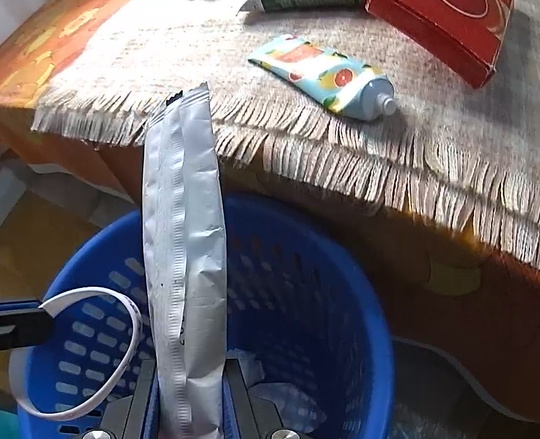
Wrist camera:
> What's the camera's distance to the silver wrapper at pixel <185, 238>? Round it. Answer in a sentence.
Measured from the camera, the silver wrapper at pixel <185, 238> is 11 centimetres away.
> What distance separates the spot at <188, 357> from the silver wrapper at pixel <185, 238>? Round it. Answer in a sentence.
The distance from the spot at <188, 357> to the silver wrapper at pixel <185, 238> is 4 centimetres.
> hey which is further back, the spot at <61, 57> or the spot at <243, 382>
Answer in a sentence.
Of the spot at <61, 57> and the spot at <243, 382>, the camera is farther from the spot at <61, 57>.
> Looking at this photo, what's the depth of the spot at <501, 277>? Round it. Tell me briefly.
The spot at <501, 277> sits 14 centimetres from the camera.
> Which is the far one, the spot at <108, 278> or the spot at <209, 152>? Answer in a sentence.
Between the spot at <209, 152> and the spot at <108, 278>, the one that lies farther from the camera is the spot at <108, 278>.
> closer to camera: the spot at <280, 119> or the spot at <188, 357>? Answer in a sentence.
Comparing how far the spot at <280, 119> and the spot at <188, 357> are from the camera, the nearer is the spot at <188, 357>.
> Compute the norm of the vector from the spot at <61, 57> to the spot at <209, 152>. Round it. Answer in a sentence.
The spot at <61, 57> and the spot at <209, 152> are 35 centimetres apart.
